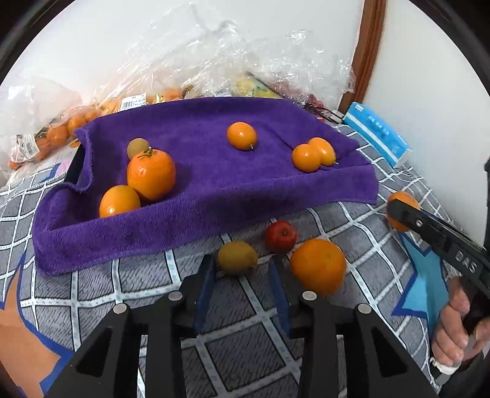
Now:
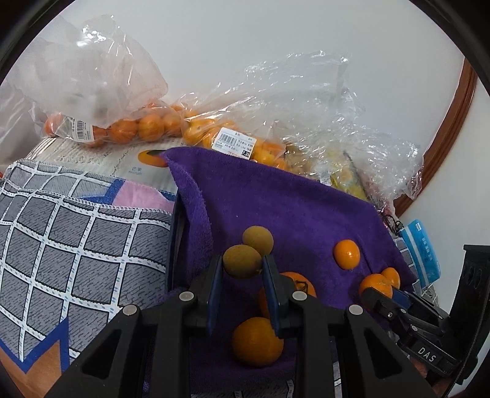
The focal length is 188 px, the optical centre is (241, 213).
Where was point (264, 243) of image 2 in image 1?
[138, 146]
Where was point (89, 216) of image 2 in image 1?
[41, 190]
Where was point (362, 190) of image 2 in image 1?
[274, 93]
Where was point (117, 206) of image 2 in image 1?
[56, 176]
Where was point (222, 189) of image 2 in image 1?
[121, 134]
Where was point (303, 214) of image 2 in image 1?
[198, 125]
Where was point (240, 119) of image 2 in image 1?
[134, 86]
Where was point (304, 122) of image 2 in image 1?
[190, 62]
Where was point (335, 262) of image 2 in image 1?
[232, 146]
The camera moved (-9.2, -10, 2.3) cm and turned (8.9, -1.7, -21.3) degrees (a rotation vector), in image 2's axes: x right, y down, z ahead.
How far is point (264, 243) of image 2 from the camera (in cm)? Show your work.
Same point in image 1: (138, 146)
Lens distortion: too large to triangulate
Depth by eye ≈ 15.2 cm
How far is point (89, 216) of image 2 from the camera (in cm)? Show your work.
Same point in image 1: (41, 190)
Lens distortion: too large to triangulate
Depth by eye ≈ 12.5 cm
